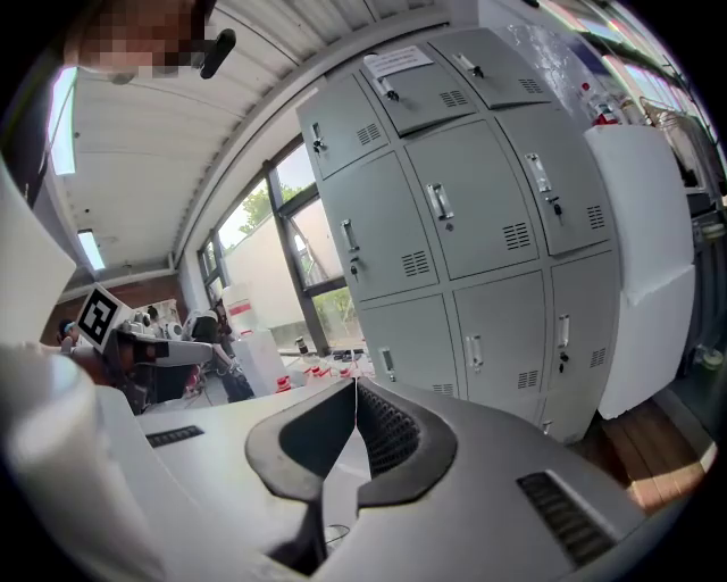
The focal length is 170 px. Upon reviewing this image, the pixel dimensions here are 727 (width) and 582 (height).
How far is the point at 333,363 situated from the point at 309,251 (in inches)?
41.05

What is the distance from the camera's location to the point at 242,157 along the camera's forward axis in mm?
1238

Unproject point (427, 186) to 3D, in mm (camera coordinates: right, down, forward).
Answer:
(178, -290, 415)

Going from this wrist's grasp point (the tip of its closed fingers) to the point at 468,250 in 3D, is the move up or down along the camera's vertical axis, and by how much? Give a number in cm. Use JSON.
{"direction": "up", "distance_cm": 16.4}

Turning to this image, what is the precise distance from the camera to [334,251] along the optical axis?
1440 millimetres

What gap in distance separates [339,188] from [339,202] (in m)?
0.051

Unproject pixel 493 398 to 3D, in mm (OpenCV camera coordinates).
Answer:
(442, 360, 445)

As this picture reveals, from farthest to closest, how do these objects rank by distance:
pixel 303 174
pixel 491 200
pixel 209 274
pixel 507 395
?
pixel 209 274 → pixel 303 174 → pixel 507 395 → pixel 491 200

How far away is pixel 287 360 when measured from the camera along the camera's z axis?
5.756ft

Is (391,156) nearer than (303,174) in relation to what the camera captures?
Yes

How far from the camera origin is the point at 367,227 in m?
0.511

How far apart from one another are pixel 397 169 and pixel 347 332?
1.394m

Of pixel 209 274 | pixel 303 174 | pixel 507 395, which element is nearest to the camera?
pixel 507 395

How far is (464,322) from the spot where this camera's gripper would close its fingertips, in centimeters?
45.7

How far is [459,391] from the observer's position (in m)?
0.493

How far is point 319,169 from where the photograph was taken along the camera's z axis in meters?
0.532

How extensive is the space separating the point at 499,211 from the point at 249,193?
8.007ft

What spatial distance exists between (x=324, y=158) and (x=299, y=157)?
4.198ft

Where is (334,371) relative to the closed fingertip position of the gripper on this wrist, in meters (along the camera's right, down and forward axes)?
(-0.185, 0.481, 0.991)

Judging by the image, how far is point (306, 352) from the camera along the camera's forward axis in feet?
5.517

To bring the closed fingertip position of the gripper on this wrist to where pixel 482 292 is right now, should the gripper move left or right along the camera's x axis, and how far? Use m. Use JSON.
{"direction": "right", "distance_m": 0.332}

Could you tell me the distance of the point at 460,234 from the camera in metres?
0.410

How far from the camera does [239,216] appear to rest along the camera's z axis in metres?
1.904

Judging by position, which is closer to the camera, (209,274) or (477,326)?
(477,326)

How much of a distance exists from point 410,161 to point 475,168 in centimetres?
18.0

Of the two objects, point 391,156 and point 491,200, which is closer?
point 491,200

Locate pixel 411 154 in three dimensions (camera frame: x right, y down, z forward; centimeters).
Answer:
(14.0, -39.7, 40.7)
